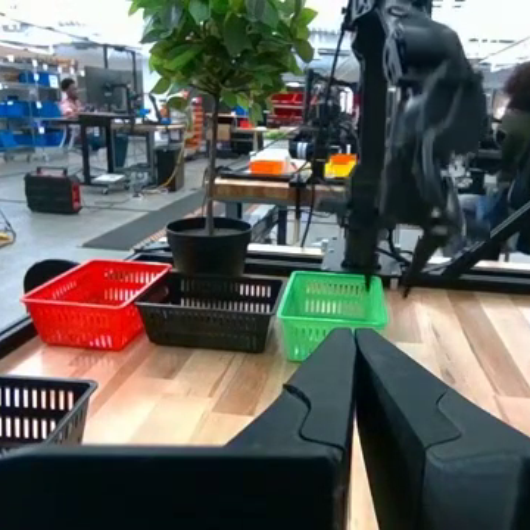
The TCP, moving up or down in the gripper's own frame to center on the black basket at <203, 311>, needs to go 17 centimeters down.
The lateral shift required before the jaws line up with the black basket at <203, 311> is 14 centimeters left.
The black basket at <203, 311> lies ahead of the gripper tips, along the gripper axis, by 38 centimeters.
